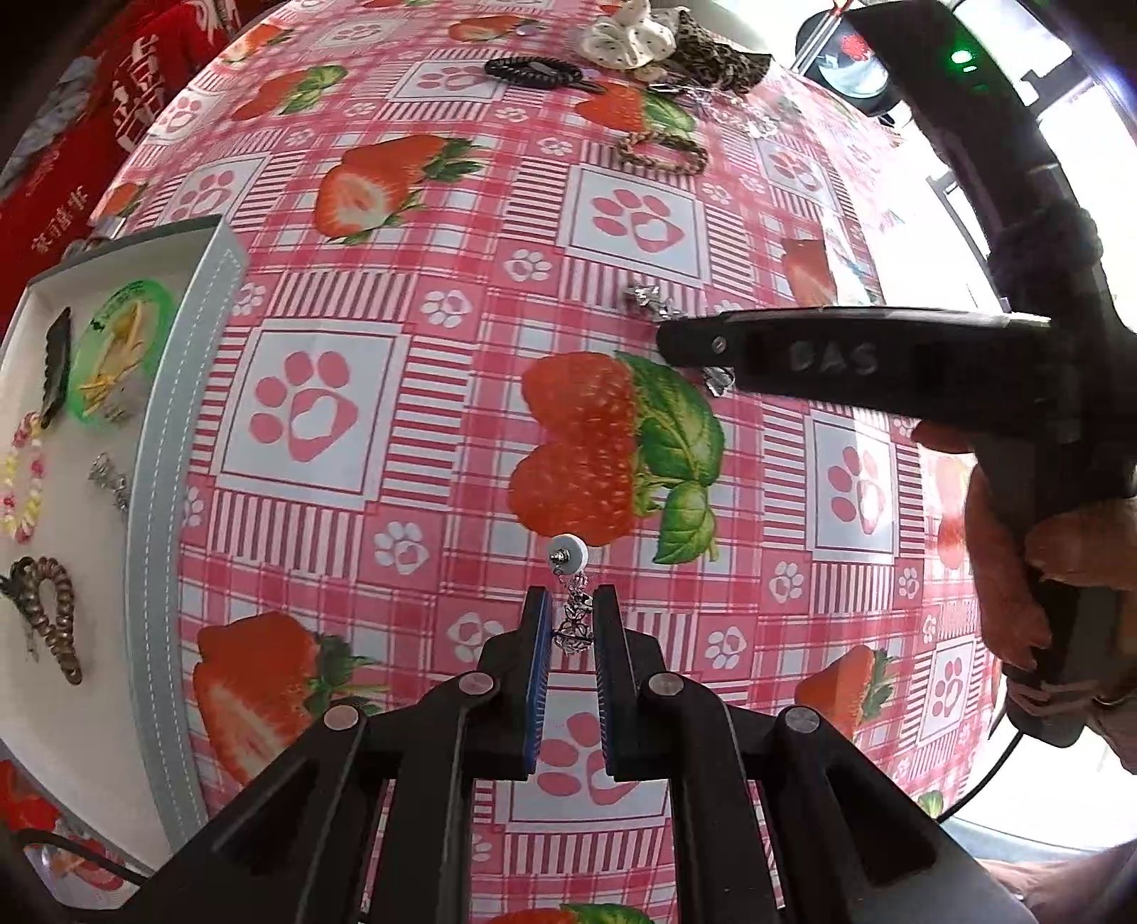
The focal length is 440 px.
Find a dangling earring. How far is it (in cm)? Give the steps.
Position in the image: (573, 598)
Endpoints: (565, 533), (576, 652)
Span in the image = sqrt((576 - 565)**2 + (652 - 533)**2) = 120 px
True span ~ 3.7 cm
Distance = focal length * true span / span in the image = 440 * 3.7 / 120 = 13.6 cm
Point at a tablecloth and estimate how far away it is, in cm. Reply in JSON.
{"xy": [327, 406], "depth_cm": 14.4}
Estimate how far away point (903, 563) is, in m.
0.19
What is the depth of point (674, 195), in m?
0.20
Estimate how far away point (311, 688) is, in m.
0.13
